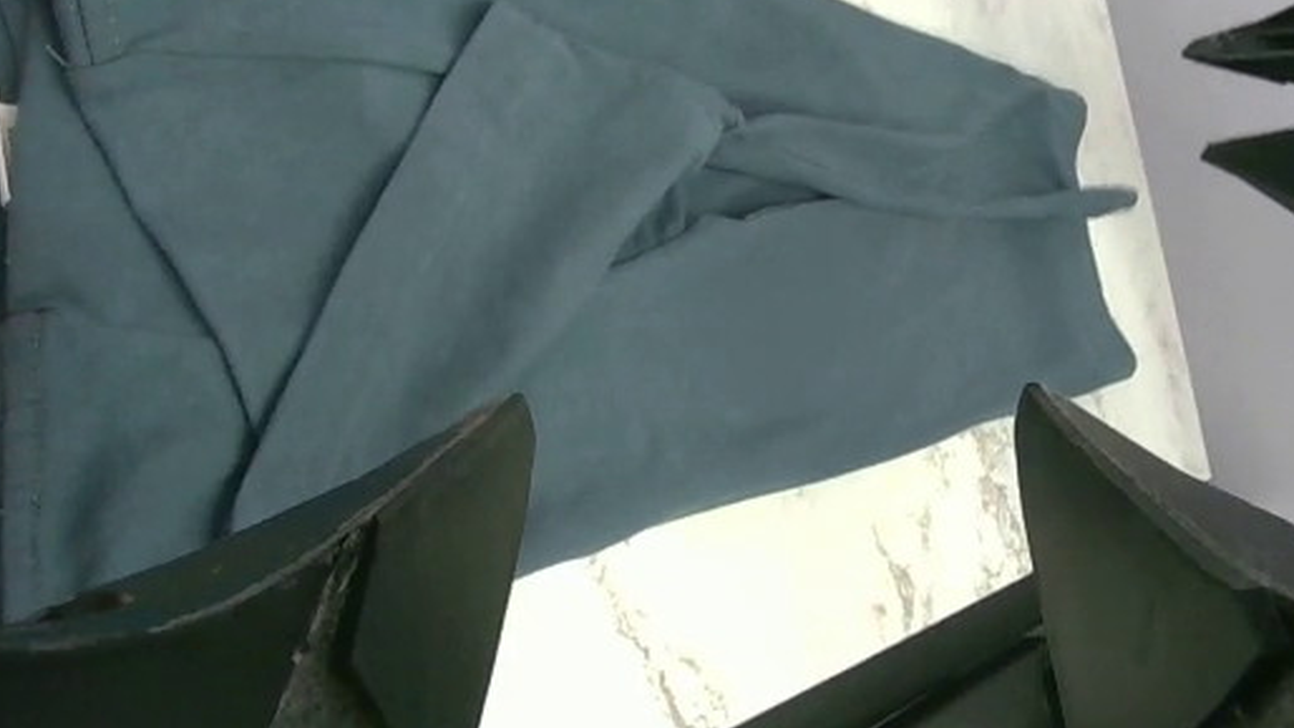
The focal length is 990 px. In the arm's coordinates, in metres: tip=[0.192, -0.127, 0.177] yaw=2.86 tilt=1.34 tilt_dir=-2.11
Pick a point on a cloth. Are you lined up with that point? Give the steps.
Cloth: at (393, 142)
Going straight down, the gripper lands at: (296, 515)
Gap right in the image ≈ 0.010 m
Gap up in the image ≈ 0.113 m
Image right, in the arm's axes = (cos(yaw), sin(yaw)) = (cos(2.86), sin(2.86)) = (-0.961, 0.278)
Image up, in the arm's axes = (-sin(yaw), cos(yaw)) = (-0.278, -0.961)
Move = gap right * image right + gap up * image up = 0.010 * (-0.961, 0.278) + 0.113 * (-0.278, -0.961) = (-0.041, -0.106) m
Goal = tip + move = (0.192, -0.127) + (-0.041, -0.106) = (0.151, -0.233) m
Distance to move = sqrt((-0.041)^2 + (-0.106)^2) = 0.114 m
Lined up (within 0.02 m)? 0.114 >= 0.02, so no
